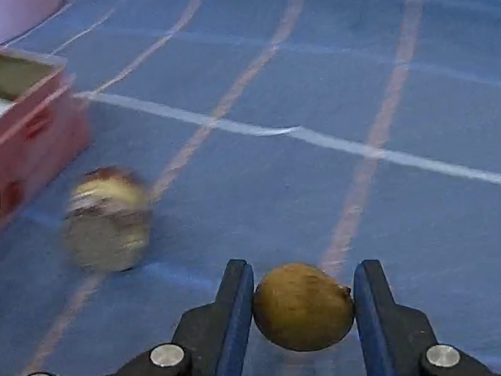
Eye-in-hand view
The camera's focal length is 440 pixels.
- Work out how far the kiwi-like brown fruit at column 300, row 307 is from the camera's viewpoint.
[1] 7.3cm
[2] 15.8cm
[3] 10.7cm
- 3
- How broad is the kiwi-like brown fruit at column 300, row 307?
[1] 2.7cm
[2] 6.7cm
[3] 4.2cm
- 1
